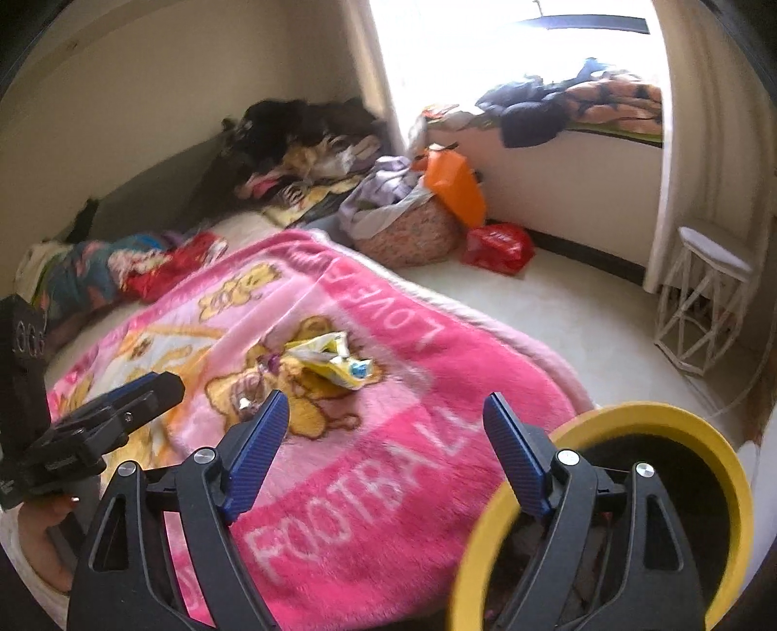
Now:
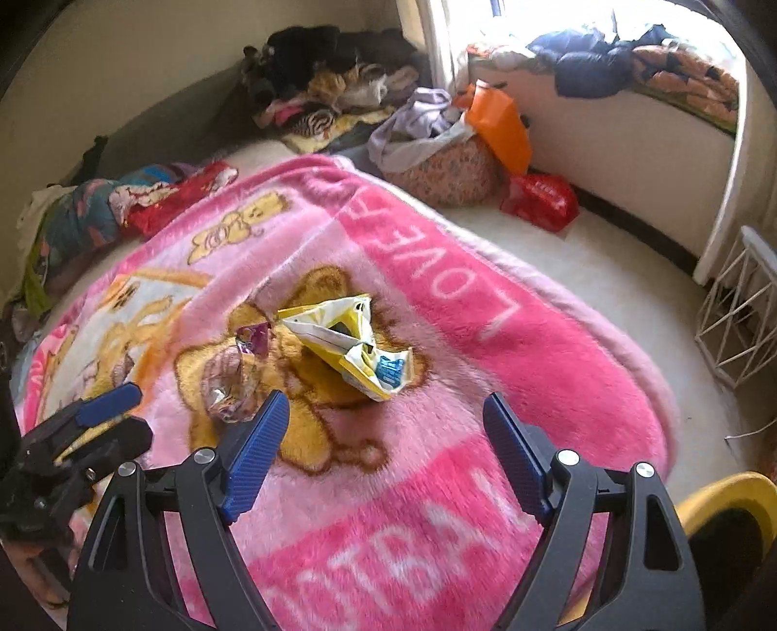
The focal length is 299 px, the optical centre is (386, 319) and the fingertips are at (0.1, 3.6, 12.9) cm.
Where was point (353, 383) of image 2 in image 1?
[337, 382]
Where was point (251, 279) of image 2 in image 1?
[259, 330]
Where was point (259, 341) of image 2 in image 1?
[271, 367]
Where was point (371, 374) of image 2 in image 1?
[348, 371]
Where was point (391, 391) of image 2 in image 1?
[360, 379]
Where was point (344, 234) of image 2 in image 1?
[325, 293]
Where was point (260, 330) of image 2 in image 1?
[272, 359]
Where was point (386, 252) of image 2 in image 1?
[355, 303]
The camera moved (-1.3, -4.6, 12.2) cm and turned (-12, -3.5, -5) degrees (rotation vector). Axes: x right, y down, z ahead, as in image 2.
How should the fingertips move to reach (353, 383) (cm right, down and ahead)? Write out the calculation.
Match in image 1: (337, 382)
Lens distortion: small
Corrected for the turn = (337, 382) rotated by (12, 3.5, 5) degrees = (354, 315)
Shift in y = 315 − 383 = -68 px
Pixels from centre = 315 − 319 = -4 px
Depth = (focal length × move down − pixels from centre × move ahead) / shift = (299 × (-4.6) − (-4) × 12.2) / (-68) = (-1375.4 − (-48.8)) / (-68) = -1326.6 / (-68) = 19.5 cm
Right of the camera = (x − centre x) × depth / focal length = (353 − 386) × 19.5 / 299 = -2.2 cm
Down from the camera = (y − centre y) × depth / focal length = (383 − 319) × 19.5 / 299 = 4.2 cm
Offset = (right, down, depth) − fingertips = (-2.2, 4.2, 19.5) − (0.1, 3.6, 12.9) = (-2.3, 0.6, 6.6) cm
Would the fingertips close on that exact spot? no
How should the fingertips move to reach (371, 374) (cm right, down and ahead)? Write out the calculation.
Match in image 1: (348, 371)
Lens distortion: small
Corrected for the turn = (348, 371) rotated by (12, 3.5, 5) degrees = (365, 305)
Shift in y = 305 − 374 = -69 px
Pixels from centre = 305 − 319 = -14 px
Depth = (focal length × move down − pixels from centre × move ahead) / shift = (299 × (-4.6) − (-14) × 12.2) / (-69) = (-1375.4 − (-170.8)) / (-69) = -1204.6 / (-69) = 17.5 cm
Right of the camera = (x − centre x) × depth / focal length = (371 − 386) × 17.5 / 299 = -0.9 cm
Down from the camera = (y − centre y) × depth / focal length = (374 − 319) × 17.5 / 299 = 3.2 cm
Offset = (right, down, depth) − fingertips = (-0.9, 3.2, 17.5) − (0.1, 3.6, 12.9) = (-1.0, -0.4, 4.6) cm
Would the fingertips close on that exact spot? no
